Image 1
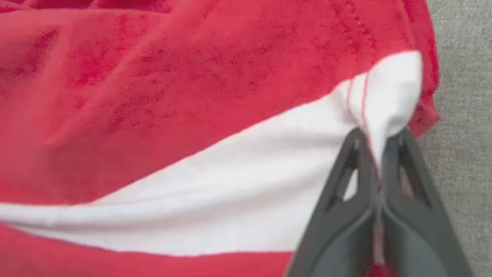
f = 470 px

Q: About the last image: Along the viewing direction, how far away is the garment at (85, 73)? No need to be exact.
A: 16cm
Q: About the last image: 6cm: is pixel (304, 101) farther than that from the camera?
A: yep
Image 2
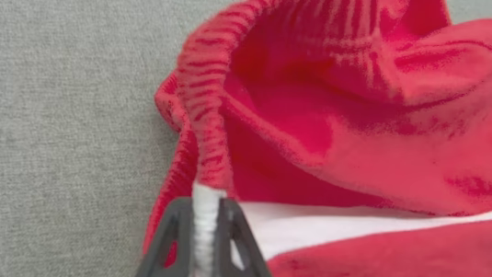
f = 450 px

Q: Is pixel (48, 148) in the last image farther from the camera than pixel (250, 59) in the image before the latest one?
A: yep
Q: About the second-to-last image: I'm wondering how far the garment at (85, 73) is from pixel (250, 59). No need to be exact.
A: 6cm
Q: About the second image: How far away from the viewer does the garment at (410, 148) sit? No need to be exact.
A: 17cm
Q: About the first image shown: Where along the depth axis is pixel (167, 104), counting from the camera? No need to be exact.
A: 14cm
